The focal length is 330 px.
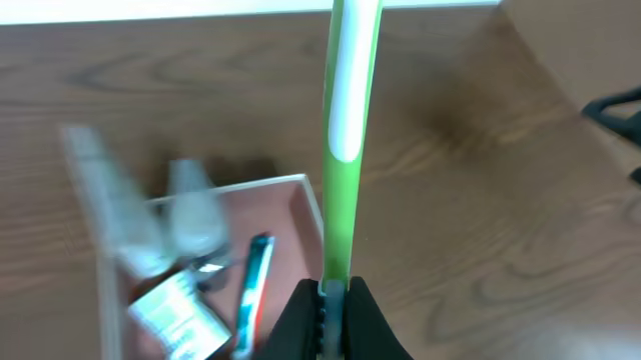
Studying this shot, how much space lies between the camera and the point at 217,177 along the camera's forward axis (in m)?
0.417

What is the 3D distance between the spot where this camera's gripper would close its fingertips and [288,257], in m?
0.310

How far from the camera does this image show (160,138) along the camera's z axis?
41.7 cm

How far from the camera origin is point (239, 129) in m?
0.454

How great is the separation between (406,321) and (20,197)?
1.511 ft

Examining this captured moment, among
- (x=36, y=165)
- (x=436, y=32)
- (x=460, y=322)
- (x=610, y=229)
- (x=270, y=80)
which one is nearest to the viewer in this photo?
(x=36, y=165)

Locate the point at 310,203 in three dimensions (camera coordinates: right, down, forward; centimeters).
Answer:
(-1.3, 2.3, 33.8)

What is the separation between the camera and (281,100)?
495mm

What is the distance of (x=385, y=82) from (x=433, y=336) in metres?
0.405

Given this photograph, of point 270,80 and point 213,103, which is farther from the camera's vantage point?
point 270,80

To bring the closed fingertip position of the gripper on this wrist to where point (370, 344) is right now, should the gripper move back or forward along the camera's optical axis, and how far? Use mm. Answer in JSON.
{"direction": "back", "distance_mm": 36}

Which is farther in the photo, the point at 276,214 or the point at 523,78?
the point at 523,78

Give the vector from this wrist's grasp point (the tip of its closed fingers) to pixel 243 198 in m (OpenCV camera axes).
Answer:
(-0.086, -0.015, 0.260)

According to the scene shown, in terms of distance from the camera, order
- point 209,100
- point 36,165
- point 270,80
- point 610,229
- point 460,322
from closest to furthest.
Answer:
point 36,165 < point 460,322 < point 209,100 < point 270,80 < point 610,229

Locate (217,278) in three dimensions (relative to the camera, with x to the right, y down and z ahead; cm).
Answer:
(-11.3, 10.5, 34.8)

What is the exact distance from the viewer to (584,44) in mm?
665

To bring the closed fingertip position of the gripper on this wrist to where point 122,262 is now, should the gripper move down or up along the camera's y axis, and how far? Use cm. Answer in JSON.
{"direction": "down", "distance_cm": 4.2}

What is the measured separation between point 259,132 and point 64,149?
0.232 metres

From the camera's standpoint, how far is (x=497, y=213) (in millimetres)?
512

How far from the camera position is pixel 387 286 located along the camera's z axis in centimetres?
41.5

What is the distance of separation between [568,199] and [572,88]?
0.292 m

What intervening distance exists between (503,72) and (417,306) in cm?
53.7

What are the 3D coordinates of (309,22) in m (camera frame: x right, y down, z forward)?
(-0.024, -0.286, 0.584)

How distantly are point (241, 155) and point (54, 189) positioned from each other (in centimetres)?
21.1

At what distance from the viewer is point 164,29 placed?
0.491 metres

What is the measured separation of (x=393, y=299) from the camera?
41.0 centimetres
